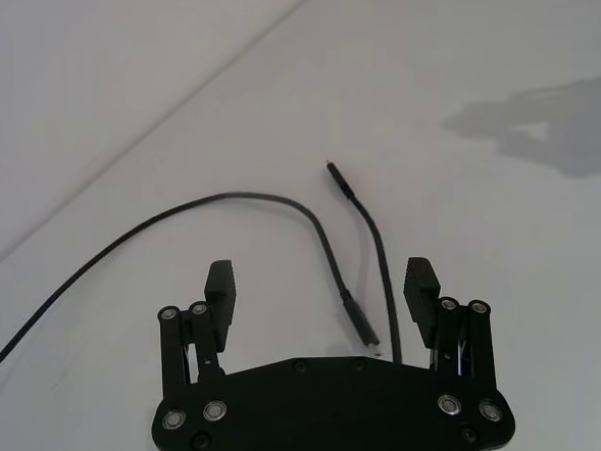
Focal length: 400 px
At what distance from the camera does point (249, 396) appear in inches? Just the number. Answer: 4.4
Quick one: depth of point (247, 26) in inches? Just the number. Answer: 20.8
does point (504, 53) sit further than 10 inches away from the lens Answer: Yes
